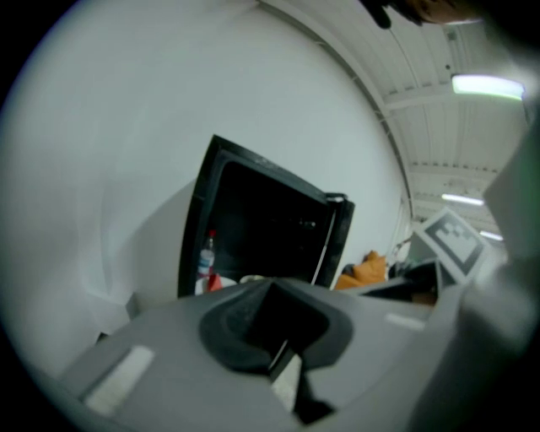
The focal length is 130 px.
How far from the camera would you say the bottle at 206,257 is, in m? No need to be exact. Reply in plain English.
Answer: The z-distance from the camera to the bottle at 206,257 is 0.43 m.
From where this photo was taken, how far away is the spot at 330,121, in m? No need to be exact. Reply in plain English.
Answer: The spot at 330,121 appears at a camera distance of 0.79 m.
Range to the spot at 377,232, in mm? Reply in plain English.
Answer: The distance between the lens and the spot at 377,232 is 1531 mm.
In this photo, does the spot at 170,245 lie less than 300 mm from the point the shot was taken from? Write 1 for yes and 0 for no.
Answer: 0
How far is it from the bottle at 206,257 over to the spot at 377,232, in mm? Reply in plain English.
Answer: Between the bottle at 206,257 and the spot at 377,232, the distance is 2101 mm.
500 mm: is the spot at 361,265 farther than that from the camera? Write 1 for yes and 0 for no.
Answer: 1
